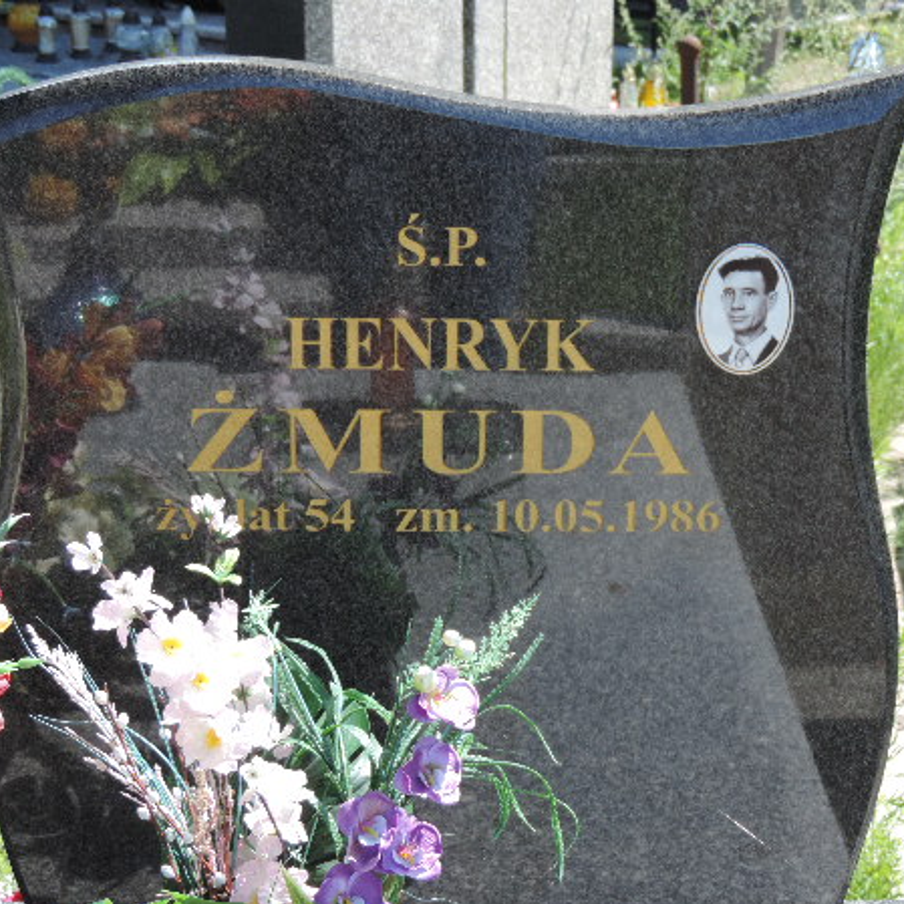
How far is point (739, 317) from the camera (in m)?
2.381
